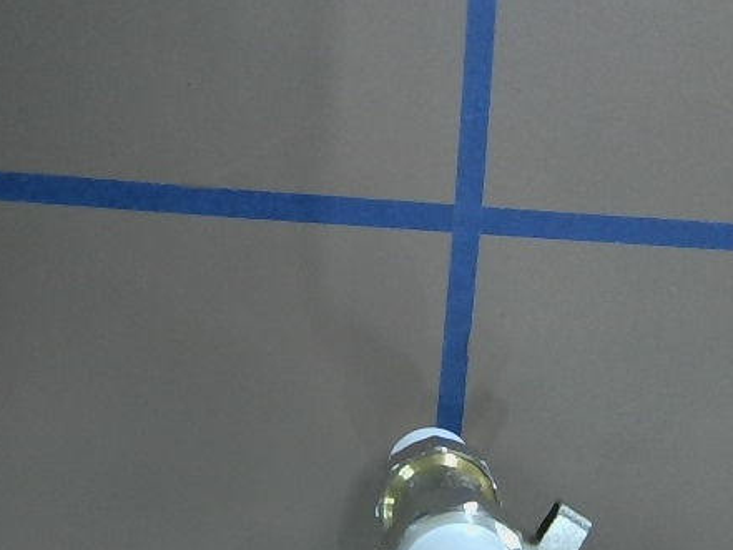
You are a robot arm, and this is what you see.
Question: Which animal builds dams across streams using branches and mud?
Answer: The beaver

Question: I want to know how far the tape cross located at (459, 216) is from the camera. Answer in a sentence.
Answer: The depth is 27.3 cm.

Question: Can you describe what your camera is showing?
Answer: Blue lines cross on a plain grey-brown surface, and a shiny metal fitting with white and brass-coloured parts pokes in from the bottom edge.

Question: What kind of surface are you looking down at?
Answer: A plain grey-brown flat surface

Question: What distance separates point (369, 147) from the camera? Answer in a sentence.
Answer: It's roughly 26.9 cm from the lens.

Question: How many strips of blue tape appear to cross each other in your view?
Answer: Two strips of blue tape cross each other.

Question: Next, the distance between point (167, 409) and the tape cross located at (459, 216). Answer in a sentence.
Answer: That's roughly 12.7 cm.

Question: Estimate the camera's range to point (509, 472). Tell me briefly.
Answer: Maybe 28.7 cm.

